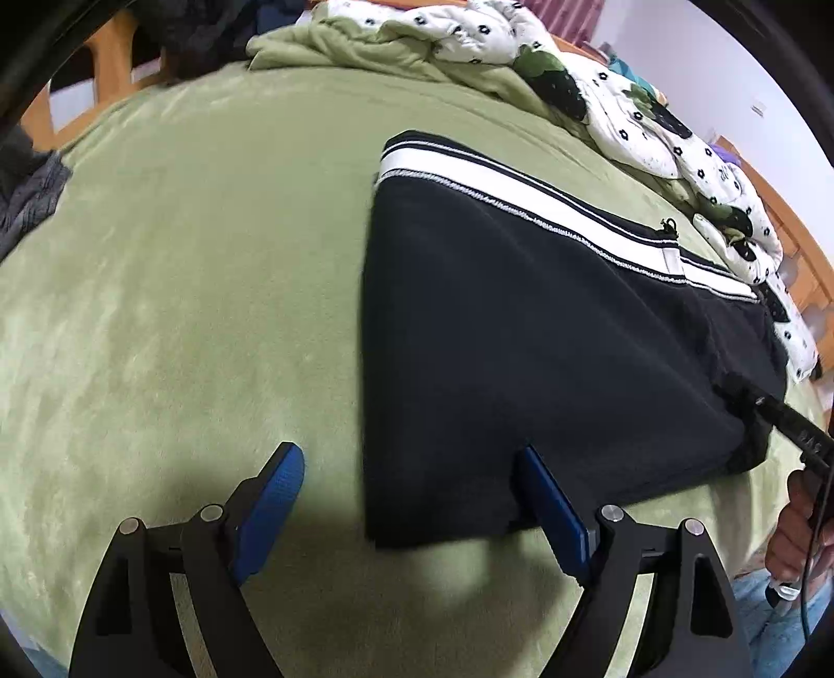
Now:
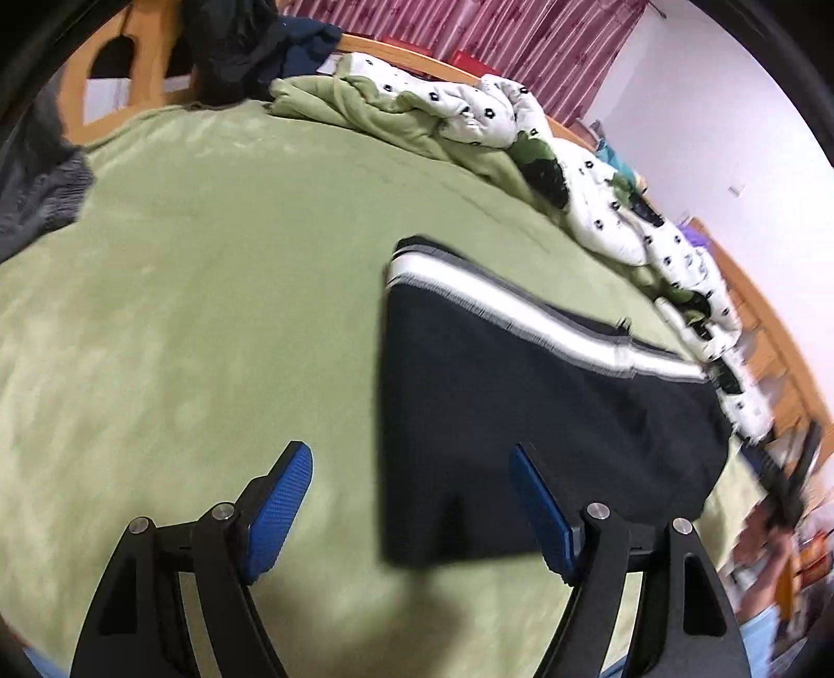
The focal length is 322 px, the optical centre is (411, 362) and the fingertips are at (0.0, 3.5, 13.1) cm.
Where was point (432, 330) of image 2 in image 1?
[430, 225]
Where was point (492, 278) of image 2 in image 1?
[507, 172]
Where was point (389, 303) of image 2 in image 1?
[375, 204]
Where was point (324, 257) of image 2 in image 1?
[304, 182]
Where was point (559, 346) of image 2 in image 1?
[597, 242]
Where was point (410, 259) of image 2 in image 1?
[401, 153]
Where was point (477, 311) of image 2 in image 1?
[490, 200]
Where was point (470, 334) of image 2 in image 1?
[481, 227]
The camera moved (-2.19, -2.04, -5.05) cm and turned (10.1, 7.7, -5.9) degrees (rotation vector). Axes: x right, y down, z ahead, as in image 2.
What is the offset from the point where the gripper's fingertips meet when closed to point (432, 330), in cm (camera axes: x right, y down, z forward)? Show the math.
Match in image 1: (430, 225)
Lens distortion: too large to triangulate
Estimated depth ≈ 22.1 cm
Right of the camera = (x - centre x) * depth / focal length = (432 - 411) * 22.1 / 322 = 1.4 cm
Down from the camera = (y - centre y) * depth / focal length = (330 - 362) * 22.1 / 322 = -2.2 cm
Offset = (right, down, depth) - fingertips = (1.4, -2.2, 22.1) - (0.0, 3.5, 13.1) = (1.4, -5.7, 9.0) cm
Would the fingertips close on that exact spot? no
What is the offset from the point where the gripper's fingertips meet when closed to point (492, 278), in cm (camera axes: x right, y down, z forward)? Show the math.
Match in image 1: (507, 172)
Lens distortion: too large to triangulate
Estimated depth ≈ 27.6 cm
Right of the camera ≈ 7.2 cm
Down from the camera ≈ -7.5 cm
Offset = (right, down, depth) - fingertips = (7.2, -7.5, 27.6) - (0.0, 3.5, 13.1) = (7.2, -11.0, 14.5) cm
Would the fingertips close on that exact spot? no
